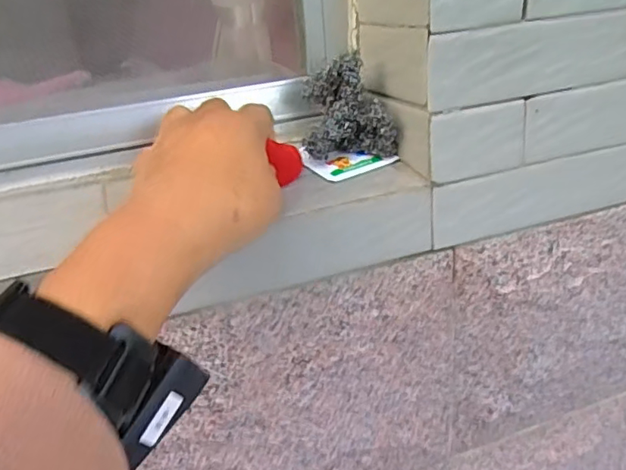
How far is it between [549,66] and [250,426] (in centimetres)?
30.9

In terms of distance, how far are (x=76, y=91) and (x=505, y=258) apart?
12.70 inches

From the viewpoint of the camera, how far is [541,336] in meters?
0.448

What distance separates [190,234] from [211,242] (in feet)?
0.042

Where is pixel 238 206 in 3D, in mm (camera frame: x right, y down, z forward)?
(-36, -14, 272)

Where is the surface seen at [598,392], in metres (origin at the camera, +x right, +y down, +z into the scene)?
(0.257, 0.142, 0.509)

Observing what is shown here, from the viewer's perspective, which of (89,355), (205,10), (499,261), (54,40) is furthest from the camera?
(205,10)

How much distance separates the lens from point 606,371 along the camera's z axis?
499 mm

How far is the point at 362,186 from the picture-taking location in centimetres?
36.9

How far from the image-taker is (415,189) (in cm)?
36.6

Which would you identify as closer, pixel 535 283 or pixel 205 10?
pixel 535 283

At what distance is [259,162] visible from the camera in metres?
0.298

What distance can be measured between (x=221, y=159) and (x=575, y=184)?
27.0 centimetres

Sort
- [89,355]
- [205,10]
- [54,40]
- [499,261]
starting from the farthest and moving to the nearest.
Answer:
[205,10] → [499,261] → [54,40] → [89,355]

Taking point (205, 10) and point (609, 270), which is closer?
point (609, 270)

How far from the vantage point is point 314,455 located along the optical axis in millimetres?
408

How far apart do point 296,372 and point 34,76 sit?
26.0 centimetres

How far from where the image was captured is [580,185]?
0.412 m

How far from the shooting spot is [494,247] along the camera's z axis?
15.87 inches

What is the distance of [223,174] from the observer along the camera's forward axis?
276 millimetres

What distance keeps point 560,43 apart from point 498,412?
28.7cm

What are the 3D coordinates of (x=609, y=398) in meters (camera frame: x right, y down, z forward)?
(0.273, 0.150, 0.519)

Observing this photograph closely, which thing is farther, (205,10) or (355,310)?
(205,10)
